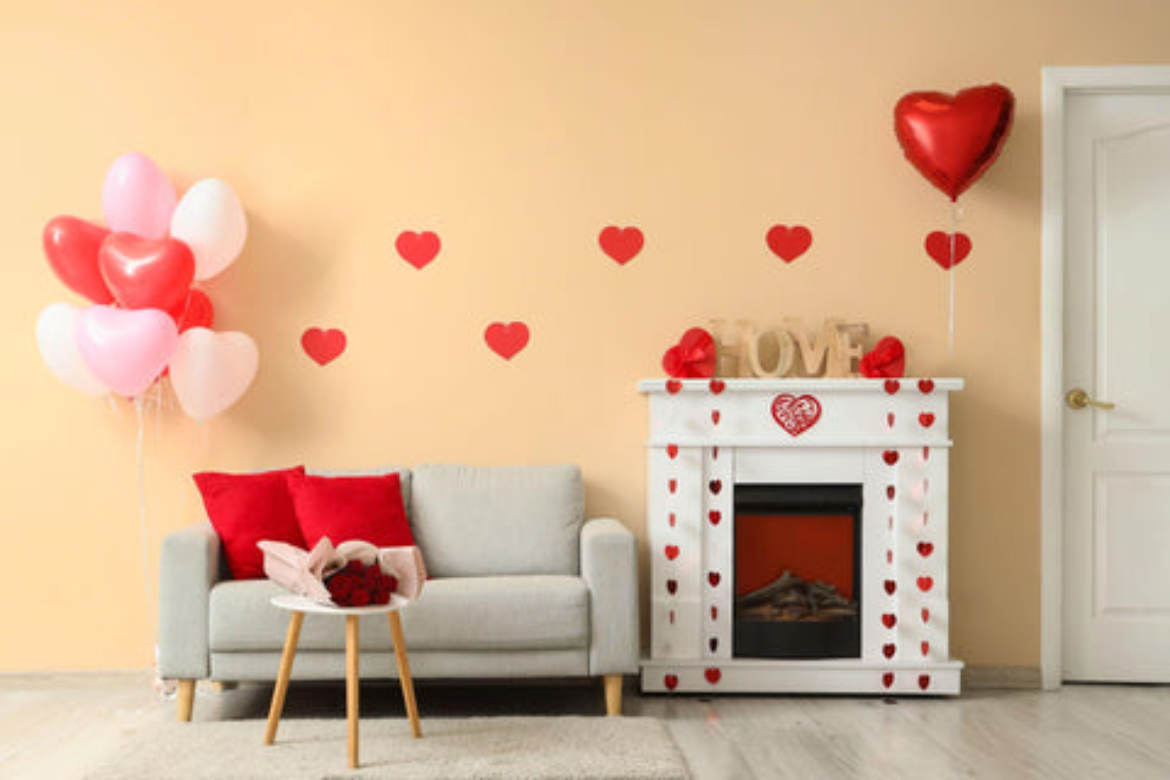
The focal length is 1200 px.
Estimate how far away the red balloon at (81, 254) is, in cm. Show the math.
Opposite edges: (78, 217), (79, 295)
True span: about 25.4 cm
Apparent span = sqrt((79 - 78)^2 + (295 - 217)^2) = 78 px
Depth = focal length * true span / apparent span = 1200 * 25.4 / 78 = 390.8 cm
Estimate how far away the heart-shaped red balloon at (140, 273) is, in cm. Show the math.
Opposite edges: (99, 268), (195, 268)
True span: about 30.6 cm
Apparent span = 195 - 99 = 96 px
Depth = focal length * true span / apparent span = 1200 * 30.6 / 96 = 382.5 cm
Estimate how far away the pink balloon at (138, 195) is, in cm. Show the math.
Opposite edges: (138, 153), (138, 235)
True span: about 27.7 cm
Apparent span = 235 - 153 = 82 px
Depth = focal length * true span / apparent span = 1200 * 27.7 / 82 = 405.4 cm
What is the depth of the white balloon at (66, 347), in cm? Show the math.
Opposite edges: (56, 303), (85, 394)
True span: about 31.1 cm
Apparent span = sqrt((85 - 56)^2 + (394 - 303)^2) = 96 px
Depth = focal length * true span / apparent span = 1200 * 31.1 / 96 = 388.8 cm
